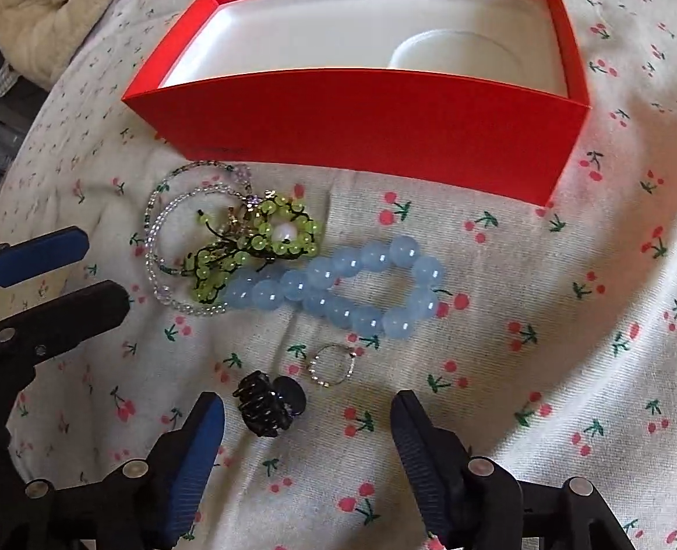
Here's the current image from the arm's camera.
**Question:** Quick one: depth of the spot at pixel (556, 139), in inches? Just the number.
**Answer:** 3.5

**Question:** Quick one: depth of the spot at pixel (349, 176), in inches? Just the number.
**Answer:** 5.9

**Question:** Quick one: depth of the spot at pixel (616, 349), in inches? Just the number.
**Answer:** 3.5

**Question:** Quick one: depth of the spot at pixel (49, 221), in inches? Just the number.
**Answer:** 8.1

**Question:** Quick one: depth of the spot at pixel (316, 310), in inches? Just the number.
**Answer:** 5.4

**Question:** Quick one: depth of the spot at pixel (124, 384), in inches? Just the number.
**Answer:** 5.8

